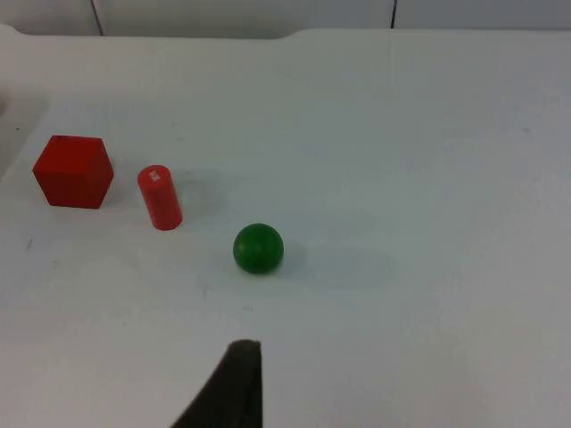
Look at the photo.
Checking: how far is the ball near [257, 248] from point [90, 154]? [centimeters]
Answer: 19 centimeters
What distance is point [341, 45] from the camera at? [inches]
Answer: 28 inches
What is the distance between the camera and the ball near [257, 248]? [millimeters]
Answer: 449 millimeters
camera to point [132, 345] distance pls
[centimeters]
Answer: 43 centimeters
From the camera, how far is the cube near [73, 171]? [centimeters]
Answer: 49 centimeters
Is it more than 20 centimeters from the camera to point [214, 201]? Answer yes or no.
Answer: Yes
